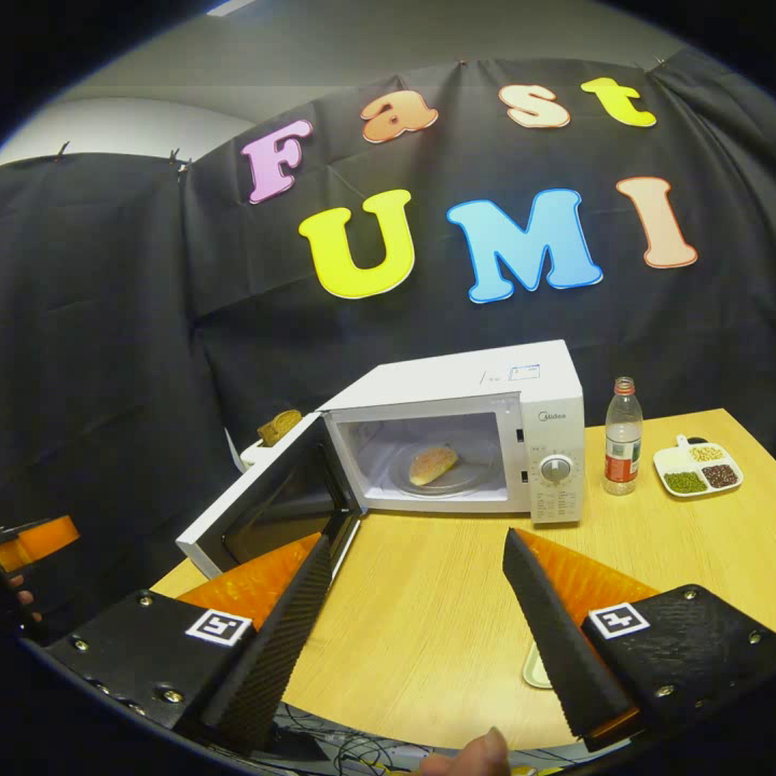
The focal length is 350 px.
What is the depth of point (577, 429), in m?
0.384
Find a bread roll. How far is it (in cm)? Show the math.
Pixel: (433, 465)
Opposite edges: (409, 479), (453, 449)
Apparent span = sqrt((453 - 409)^2 + (479 - 449)^2) = 53 px
True span ≈ 10.3 cm
Depth = focal length * true span / apparent span = 350 * 10.3 / 53 = 68.0 cm
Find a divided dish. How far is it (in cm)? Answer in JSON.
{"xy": [697, 471], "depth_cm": 42.2}
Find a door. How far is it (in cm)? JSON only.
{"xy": [261, 504], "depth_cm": 35.3}
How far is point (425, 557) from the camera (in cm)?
46.3
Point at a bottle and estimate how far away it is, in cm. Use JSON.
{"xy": [621, 438], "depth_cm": 44.3}
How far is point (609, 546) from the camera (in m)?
0.379
